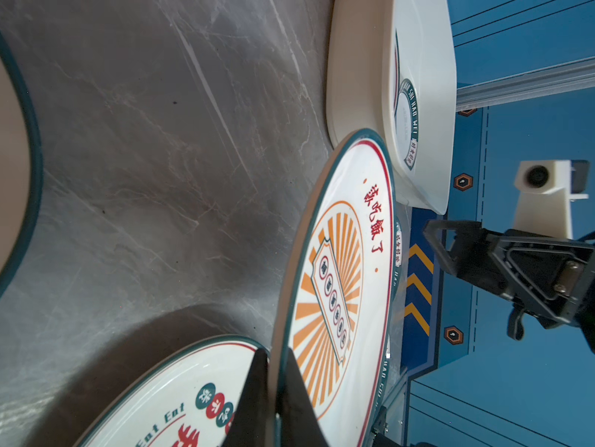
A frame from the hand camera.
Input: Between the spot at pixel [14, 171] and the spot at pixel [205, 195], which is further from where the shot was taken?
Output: That's the spot at pixel [205, 195].
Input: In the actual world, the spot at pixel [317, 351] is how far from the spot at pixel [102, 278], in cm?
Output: roughly 13.1 cm
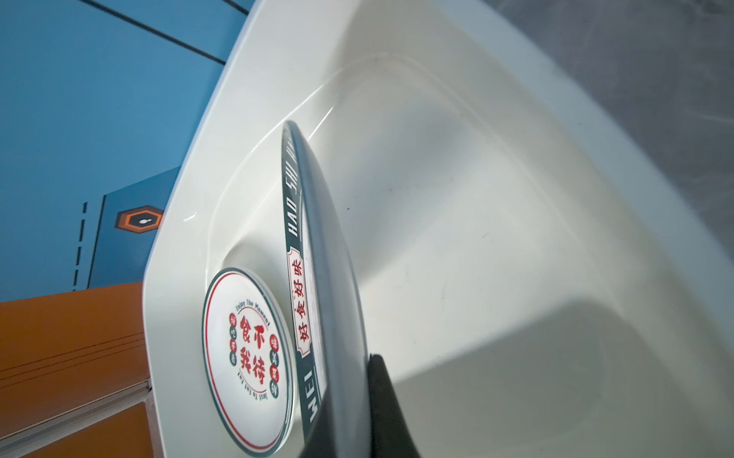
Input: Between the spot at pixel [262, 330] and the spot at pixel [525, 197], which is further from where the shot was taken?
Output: That's the spot at pixel [262, 330].
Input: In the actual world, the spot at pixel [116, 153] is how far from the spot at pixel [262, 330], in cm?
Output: roughly 20.2 cm
